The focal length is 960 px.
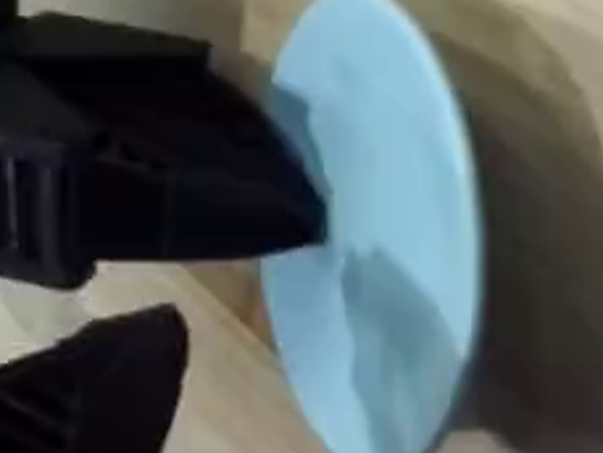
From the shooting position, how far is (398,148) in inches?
8.25

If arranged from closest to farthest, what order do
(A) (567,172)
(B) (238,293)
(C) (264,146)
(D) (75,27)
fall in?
(A) (567,172) → (C) (264,146) → (D) (75,27) → (B) (238,293)

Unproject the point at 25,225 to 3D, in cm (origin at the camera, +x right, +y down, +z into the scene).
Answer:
(-6.1, 0.0, 22.4)

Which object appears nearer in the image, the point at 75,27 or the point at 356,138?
the point at 356,138

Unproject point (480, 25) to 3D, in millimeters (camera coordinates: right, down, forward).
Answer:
(42, -47, 221)

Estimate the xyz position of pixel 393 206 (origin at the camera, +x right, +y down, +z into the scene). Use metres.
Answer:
(0.021, -0.004, 0.217)

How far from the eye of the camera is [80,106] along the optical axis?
9.81 inches

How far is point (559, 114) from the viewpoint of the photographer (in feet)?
0.69

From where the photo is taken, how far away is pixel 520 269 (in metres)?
0.22

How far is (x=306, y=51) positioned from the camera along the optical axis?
24.6 centimetres

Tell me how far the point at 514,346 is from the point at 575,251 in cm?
3.1

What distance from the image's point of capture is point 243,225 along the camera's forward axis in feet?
0.78

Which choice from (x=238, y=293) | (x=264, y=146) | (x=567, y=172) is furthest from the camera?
(x=238, y=293)

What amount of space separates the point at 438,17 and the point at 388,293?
0.07 meters

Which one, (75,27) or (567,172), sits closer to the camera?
(567,172)

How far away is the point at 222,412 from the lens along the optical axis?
12.64 inches

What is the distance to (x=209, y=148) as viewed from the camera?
0.24 meters

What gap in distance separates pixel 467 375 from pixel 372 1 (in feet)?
0.27

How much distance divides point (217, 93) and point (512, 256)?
97mm

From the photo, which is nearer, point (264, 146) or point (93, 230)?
point (93, 230)

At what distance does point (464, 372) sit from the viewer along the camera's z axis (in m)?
0.19

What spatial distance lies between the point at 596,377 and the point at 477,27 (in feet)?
0.28

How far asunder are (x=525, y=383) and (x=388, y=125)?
0.07 m
